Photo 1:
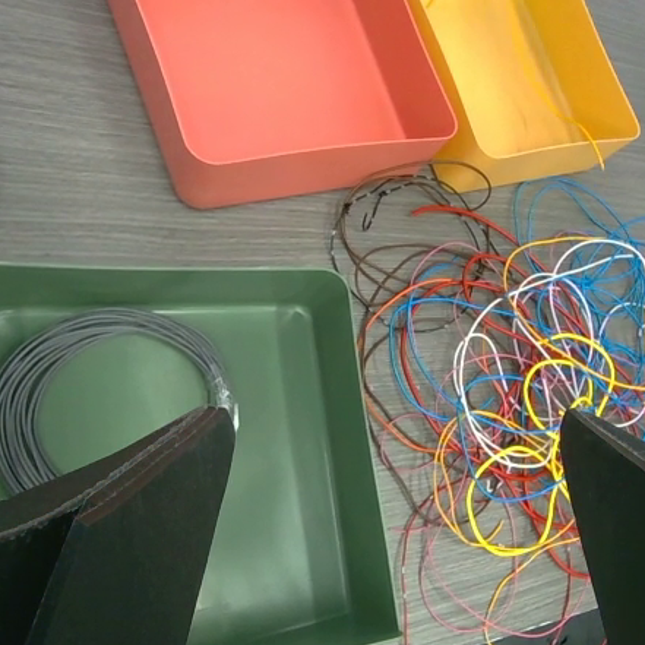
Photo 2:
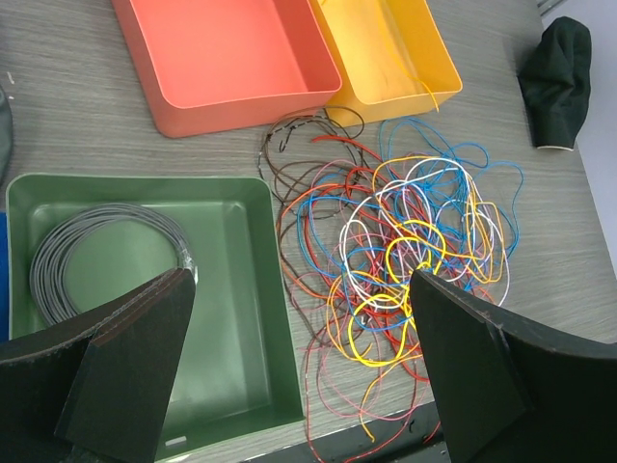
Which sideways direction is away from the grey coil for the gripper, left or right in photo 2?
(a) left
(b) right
(b) right
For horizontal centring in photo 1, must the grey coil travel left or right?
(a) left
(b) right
(b) right
